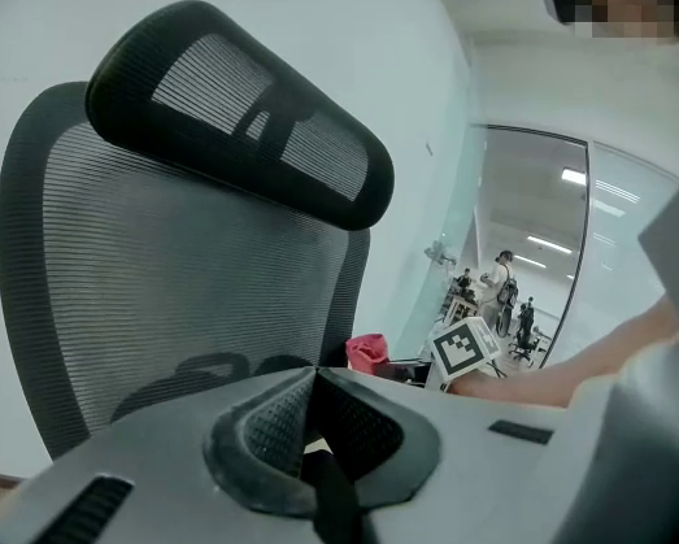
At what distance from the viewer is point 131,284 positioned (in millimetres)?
126

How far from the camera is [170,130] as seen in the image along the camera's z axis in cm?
10.3

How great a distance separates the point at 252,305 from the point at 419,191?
0.787 m

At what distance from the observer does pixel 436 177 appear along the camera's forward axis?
2.805ft

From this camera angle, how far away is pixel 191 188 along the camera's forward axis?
15.6 cm

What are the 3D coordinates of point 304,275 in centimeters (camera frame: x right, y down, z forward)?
(-5.3, 0.6, 29.4)

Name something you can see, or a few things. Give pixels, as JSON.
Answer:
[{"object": "mesh", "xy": [159, 279]}]

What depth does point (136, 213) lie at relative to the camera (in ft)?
0.401

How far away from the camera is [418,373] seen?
0.886 ft

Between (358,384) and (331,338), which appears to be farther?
(331,338)

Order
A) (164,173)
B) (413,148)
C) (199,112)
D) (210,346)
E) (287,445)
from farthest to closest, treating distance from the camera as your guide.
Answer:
(413,148) → (210,346) → (164,173) → (199,112) → (287,445)

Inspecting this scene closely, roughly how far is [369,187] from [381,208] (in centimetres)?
3.5

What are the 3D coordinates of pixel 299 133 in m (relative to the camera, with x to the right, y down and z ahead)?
(-0.043, -0.163, 0.197)

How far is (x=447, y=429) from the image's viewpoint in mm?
52

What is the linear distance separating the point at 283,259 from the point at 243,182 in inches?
4.45

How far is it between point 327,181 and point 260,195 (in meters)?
0.090

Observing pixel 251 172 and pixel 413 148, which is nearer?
pixel 251 172

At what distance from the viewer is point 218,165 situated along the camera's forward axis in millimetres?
156
